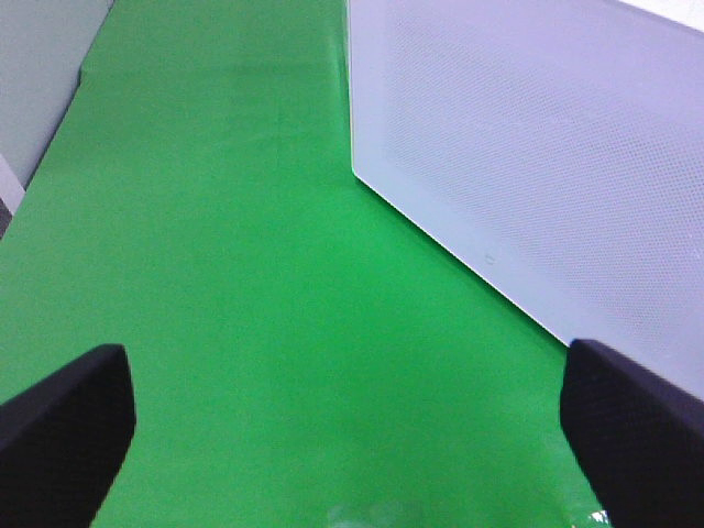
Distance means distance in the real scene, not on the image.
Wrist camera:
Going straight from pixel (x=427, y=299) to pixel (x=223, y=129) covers 31 cm.
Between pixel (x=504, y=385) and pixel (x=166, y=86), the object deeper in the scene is pixel (x=166, y=86).
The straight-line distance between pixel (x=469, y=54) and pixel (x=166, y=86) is 45 cm.
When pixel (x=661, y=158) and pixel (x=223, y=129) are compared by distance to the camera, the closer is pixel (x=661, y=158).
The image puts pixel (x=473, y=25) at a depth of 33 cm.
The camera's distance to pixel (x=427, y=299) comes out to 45 cm.
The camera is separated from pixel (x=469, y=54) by 34 cm.
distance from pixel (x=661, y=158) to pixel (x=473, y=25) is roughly 13 cm
